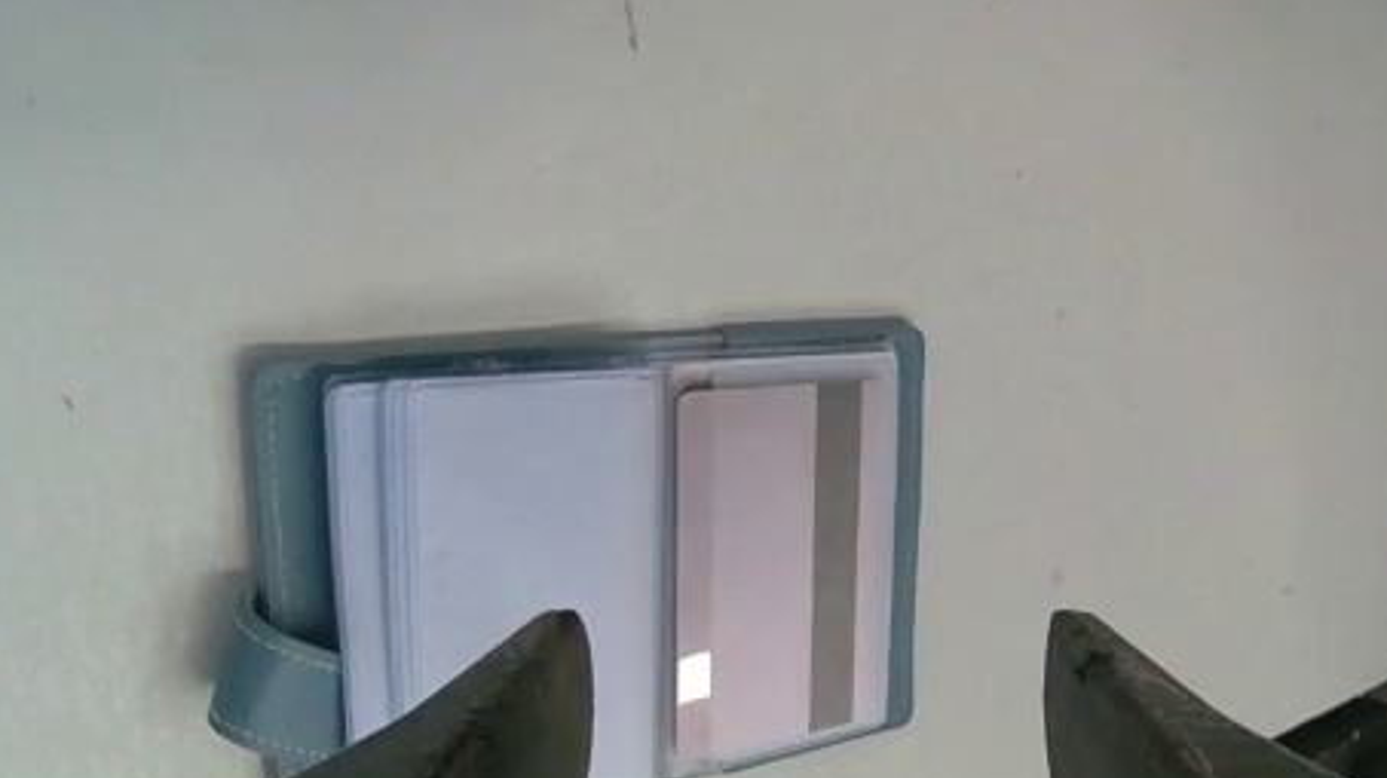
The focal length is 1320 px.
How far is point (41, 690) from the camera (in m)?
0.225
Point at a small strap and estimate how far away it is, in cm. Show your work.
Location: (274, 709)
Edge pixels: (236, 742), (311, 645)
Span in the image = √((311 - 236)² + (742 - 645)²) = 123 px
Actual span ≈ 2.1 cm
Depth = focal length · actual span / span in the image = 1320 · 2.1 / 123 = 22.5 cm
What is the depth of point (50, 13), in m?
0.207
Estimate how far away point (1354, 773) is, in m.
0.492
